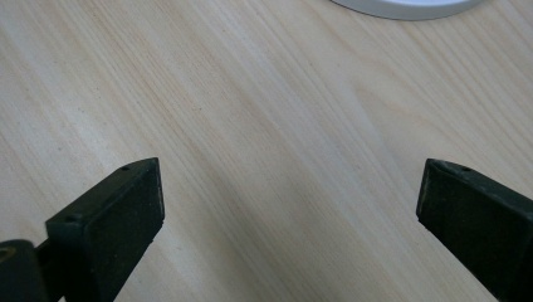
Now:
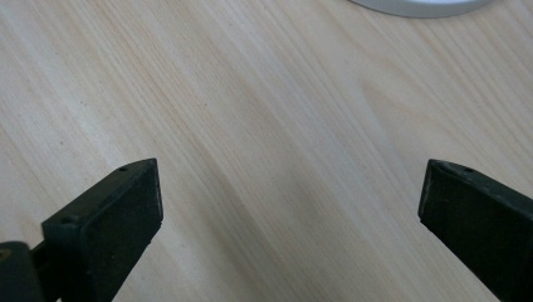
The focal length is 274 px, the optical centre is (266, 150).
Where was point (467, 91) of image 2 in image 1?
[458, 90]
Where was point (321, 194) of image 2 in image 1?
[316, 195]
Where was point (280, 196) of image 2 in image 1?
[276, 198]
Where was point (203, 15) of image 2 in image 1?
[196, 22]
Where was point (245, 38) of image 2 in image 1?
[239, 43]
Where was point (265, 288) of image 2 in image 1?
[262, 289]
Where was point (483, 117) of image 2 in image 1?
[475, 116]
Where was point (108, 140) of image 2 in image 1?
[105, 145]
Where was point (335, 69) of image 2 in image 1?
[327, 72]
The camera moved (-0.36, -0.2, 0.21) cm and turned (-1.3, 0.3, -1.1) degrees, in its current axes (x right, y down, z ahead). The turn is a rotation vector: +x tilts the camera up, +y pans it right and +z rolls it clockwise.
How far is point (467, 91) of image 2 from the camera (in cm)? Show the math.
In image 1: (458, 90)
Lens distortion: small
Without the rotation = (458, 90) rotated by (1.3, -0.3, 1.1) degrees = (458, 87)
Disparity in x = 458 − 467 = -9 px, too small to triangulate
Estimated depth ≈ 16.0 cm
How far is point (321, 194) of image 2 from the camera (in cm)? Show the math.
In image 1: (316, 195)
Lens distortion: small
Without the rotation = (316, 195) rotated by (1.3, -0.3, 1.1) degrees = (314, 190)
Disparity in x = 314 − 321 = -7 px, too small to triangulate
Estimated depth ≈ 14.1 cm
